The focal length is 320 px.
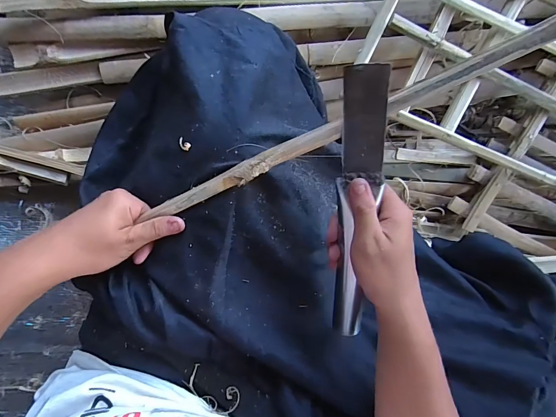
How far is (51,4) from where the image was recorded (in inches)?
16.21

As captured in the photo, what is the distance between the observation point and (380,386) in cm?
31.3

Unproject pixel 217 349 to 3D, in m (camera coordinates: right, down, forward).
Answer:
(-0.060, 0.137, 0.315)

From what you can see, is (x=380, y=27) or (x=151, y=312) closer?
(x=151, y=312)

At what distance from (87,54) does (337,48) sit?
13.79 inches

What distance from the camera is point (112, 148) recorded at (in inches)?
15.18

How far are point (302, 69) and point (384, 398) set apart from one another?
1.238 feet

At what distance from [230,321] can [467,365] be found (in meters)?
0.271

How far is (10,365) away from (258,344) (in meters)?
0.466

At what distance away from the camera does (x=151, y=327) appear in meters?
0.305

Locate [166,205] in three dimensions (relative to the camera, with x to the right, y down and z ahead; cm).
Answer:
(-10.7, -0.3, 30.2)

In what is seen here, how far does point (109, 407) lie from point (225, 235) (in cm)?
19.6

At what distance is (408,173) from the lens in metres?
0.483

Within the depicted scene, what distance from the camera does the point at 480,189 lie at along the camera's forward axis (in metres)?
0.479

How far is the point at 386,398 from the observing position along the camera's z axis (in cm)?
30.7

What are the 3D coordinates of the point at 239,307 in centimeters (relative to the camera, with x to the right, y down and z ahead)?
(-3.9, 9.8, 31.9)

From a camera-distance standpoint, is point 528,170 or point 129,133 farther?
point 528,170

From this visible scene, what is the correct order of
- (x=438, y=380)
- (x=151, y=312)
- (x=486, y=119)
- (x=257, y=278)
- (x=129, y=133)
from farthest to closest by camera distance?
(x=486, y=119)
(x=129, y=133)
(x=257, y=278)
(x=151, y=312)
(x=438, y=380)

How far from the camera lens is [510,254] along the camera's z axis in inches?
16.07

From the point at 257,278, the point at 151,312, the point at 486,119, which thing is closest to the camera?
the point at 151,312

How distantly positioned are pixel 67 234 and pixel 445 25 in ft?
1.589

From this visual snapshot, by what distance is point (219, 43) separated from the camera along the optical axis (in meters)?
0.319
